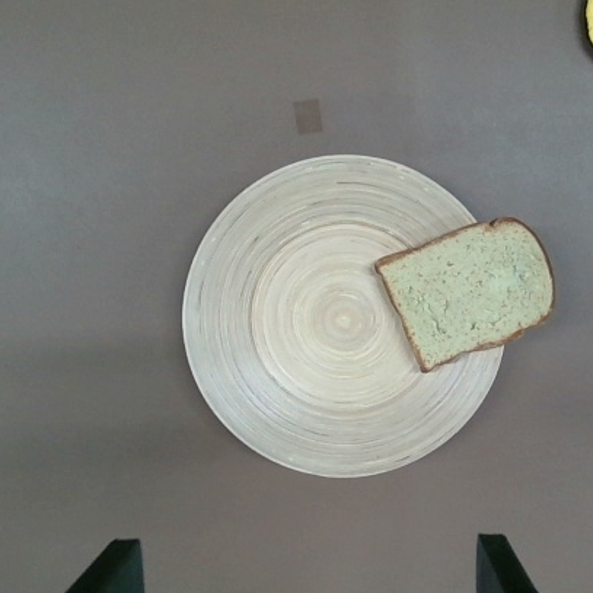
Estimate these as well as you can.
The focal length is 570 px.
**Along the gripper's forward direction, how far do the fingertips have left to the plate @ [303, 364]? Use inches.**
15.5

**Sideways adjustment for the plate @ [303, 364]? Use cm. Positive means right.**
-3.4

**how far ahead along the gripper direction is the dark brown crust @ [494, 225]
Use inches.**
13.2

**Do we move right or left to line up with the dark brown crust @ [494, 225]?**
right

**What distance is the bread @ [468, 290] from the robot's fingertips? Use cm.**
37.5

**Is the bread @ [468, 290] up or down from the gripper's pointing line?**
up

